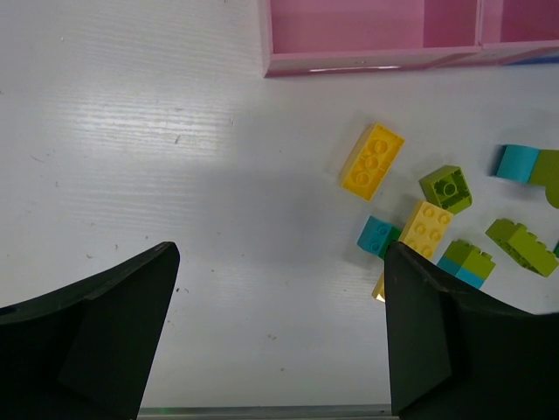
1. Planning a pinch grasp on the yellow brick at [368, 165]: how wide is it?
Roughly 3.5cm.
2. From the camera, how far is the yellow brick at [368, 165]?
30.0cm.
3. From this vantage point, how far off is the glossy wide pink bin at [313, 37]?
The glossy wide pink bin at [313, 37] sits about 29.1cm away.
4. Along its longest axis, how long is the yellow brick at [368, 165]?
Roughly 6.2cm.
